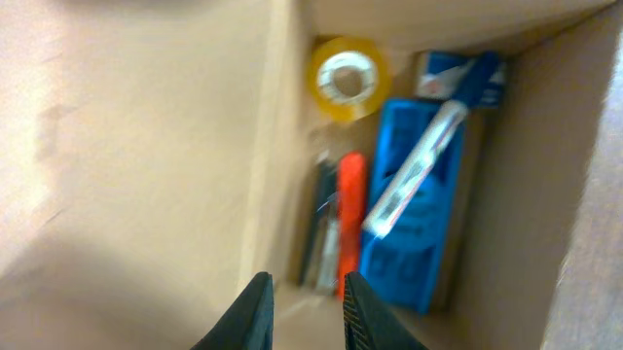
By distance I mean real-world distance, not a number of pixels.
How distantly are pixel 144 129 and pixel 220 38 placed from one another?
0.192 feet

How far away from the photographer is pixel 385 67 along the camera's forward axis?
0.21 meters

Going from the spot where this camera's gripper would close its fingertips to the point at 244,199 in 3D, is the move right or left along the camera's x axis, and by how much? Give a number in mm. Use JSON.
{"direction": "left", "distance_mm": 29}

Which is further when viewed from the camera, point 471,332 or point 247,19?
point 471,332

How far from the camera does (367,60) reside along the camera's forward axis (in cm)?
20.9

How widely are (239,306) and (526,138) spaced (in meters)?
0.17

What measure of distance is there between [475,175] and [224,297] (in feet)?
0.60

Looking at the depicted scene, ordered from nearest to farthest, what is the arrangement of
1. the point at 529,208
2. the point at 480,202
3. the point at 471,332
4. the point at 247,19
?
the point at 247,19 → the point at 529,208 → the point at 471,332 → the point at 480,202

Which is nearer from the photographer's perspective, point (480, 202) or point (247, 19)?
point (247, 19)

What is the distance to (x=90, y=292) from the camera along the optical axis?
0.558ft

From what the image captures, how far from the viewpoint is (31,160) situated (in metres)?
0.17

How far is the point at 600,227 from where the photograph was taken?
8.88 inches

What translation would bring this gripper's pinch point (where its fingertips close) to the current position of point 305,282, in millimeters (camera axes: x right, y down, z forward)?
(-4, 43, 133)

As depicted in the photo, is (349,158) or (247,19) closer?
(247,19)

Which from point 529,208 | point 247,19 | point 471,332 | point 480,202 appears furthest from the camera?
point 480,202

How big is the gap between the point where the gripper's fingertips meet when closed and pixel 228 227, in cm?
6.2

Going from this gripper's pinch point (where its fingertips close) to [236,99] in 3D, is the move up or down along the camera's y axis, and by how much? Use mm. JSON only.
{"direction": "up", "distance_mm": 67}

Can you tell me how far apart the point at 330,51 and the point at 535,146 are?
132 millimetres

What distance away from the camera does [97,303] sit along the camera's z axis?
0.17 metres

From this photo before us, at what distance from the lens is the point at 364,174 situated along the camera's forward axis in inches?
8.44

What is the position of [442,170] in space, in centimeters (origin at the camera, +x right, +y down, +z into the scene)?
(8.5, -0.3, 20.6)

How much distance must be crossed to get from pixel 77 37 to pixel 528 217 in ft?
0.82

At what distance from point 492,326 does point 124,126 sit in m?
0.22

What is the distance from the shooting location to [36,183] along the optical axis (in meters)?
0.17

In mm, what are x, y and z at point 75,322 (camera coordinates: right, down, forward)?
(-124, 77, 163)

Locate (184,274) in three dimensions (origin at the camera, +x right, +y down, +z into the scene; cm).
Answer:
(-6.1, 4.8, 15.1)

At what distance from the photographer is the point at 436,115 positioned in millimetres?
199
